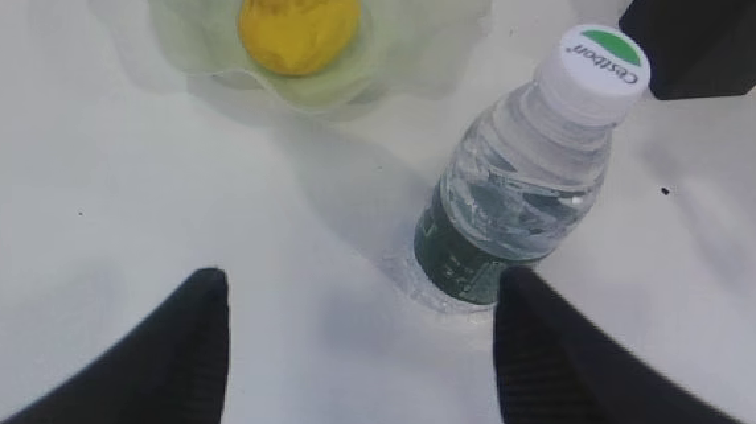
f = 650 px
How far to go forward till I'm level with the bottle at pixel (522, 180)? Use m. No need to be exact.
Estimated 0.12 m.
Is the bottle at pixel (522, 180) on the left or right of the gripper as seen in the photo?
Confirmed: right.
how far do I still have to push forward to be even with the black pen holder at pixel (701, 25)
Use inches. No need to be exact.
The black pen holder at pixel (701, 25) is 12 in ahead.
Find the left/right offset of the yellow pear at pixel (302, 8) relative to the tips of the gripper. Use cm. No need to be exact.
Best guess: 3 cm left.
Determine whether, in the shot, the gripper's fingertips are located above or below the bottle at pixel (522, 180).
The gripper's fingertips appear below the bottle at pixel (522, 180) in the shot.
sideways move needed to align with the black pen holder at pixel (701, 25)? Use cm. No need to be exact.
I'd say 21 cm right.
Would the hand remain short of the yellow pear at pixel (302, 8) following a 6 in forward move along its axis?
yes
